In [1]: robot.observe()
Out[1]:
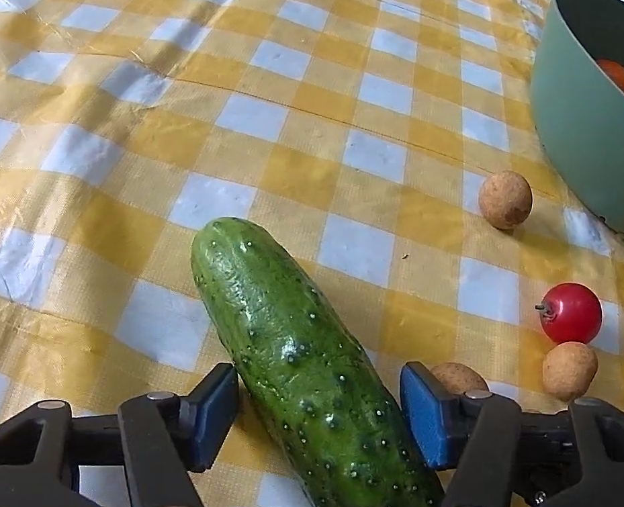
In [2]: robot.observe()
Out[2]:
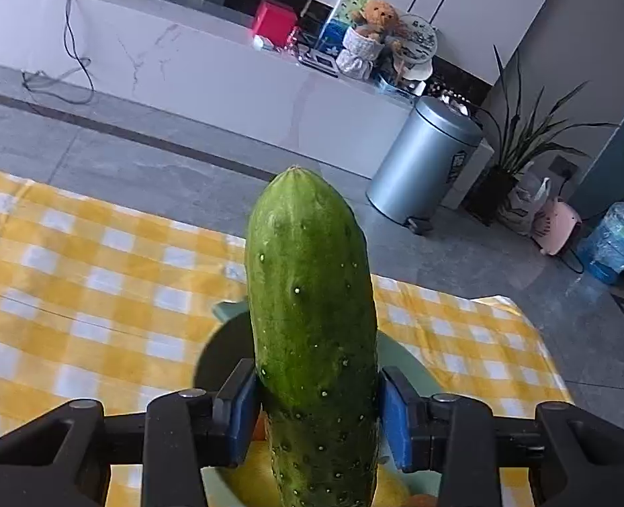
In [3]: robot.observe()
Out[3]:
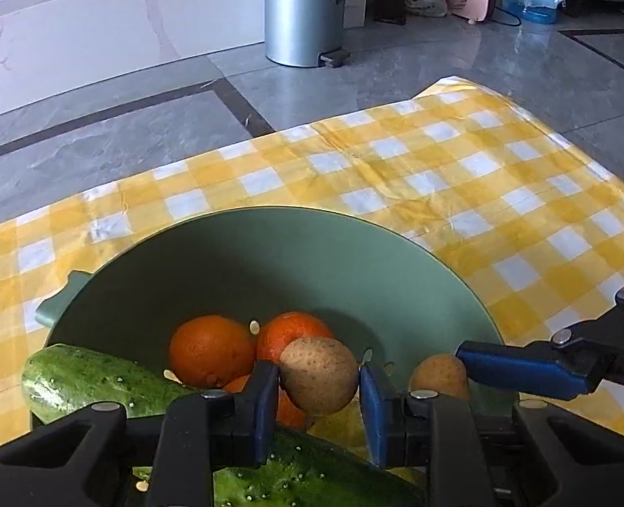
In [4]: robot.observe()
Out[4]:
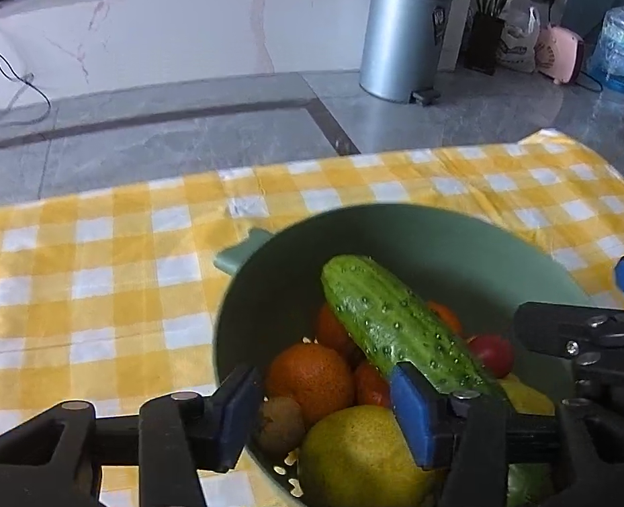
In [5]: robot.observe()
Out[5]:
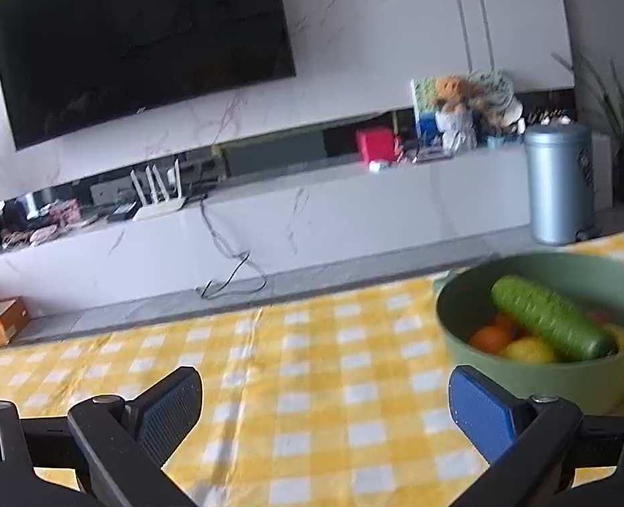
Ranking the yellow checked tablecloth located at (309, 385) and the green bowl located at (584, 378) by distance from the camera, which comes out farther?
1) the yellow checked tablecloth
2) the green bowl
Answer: 1
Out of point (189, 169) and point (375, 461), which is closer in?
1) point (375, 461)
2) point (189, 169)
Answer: 1
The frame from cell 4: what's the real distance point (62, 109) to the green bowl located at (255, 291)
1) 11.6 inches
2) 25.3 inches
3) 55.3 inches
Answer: 3
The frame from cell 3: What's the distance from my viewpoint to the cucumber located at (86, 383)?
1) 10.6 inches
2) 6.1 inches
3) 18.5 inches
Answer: 2
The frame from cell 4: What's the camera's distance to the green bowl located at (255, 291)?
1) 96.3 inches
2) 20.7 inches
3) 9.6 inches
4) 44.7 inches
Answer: 3
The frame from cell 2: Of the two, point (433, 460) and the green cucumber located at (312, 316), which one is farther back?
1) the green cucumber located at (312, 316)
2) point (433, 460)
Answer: 1
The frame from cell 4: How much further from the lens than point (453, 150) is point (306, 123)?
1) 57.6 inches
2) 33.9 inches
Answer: 2
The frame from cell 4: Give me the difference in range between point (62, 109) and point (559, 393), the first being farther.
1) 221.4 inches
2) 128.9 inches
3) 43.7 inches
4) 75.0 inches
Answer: 3
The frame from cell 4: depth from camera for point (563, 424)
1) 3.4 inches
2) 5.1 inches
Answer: 1
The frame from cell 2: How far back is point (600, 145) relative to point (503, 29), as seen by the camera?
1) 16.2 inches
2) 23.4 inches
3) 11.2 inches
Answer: 1
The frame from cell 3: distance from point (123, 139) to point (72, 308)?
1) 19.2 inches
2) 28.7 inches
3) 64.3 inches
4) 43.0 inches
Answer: 4
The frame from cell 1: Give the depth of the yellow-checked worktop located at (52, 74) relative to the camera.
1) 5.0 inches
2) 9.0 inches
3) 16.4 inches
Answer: 2
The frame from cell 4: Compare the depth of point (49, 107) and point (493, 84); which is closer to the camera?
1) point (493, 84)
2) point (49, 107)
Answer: 2
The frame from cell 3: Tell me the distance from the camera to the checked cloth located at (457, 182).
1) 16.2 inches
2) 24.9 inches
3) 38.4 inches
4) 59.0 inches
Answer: 1
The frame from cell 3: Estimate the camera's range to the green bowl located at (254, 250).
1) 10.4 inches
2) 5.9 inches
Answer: 1
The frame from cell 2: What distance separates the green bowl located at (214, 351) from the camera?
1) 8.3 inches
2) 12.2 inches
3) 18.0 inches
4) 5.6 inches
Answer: 2
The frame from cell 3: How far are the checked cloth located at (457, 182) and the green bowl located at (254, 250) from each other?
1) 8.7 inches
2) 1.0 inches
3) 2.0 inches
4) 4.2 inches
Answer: 1
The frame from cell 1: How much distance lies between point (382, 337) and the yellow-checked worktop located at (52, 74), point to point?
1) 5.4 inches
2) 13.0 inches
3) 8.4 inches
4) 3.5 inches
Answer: 3
